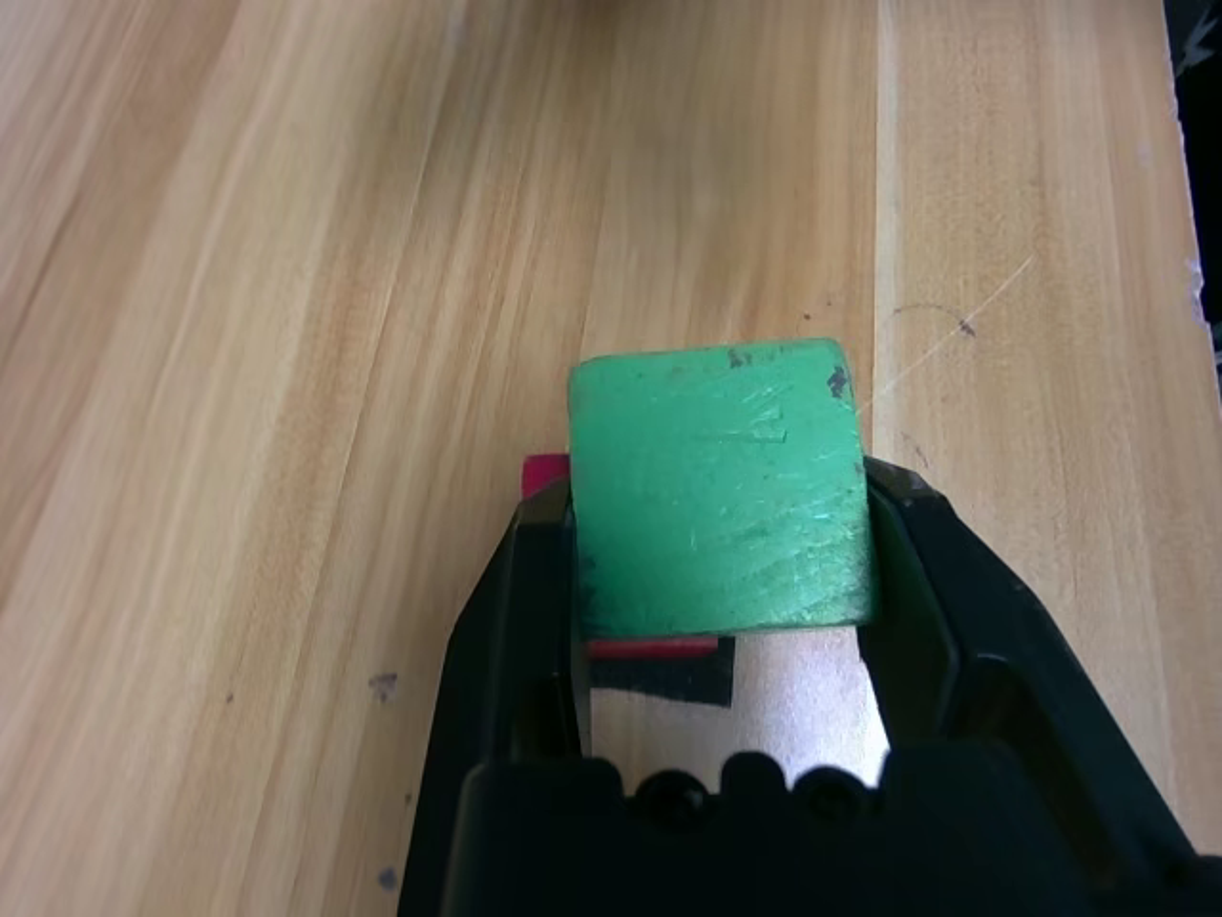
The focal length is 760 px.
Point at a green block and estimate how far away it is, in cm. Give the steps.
Pixel: (718, 476)
Edge pixels: (573, 501), (864, 479)
Apparent span = sqrt((864 - 573)^2 + (501 - 479)^2) = 292 px
True span ≈ 4.3 cm
Distance = focal length * true span / apparent span = 760 * 4.3 / 292 = 11.2 cm
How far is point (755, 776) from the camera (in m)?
0.060
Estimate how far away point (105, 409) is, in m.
0.208
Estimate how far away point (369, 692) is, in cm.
18.2
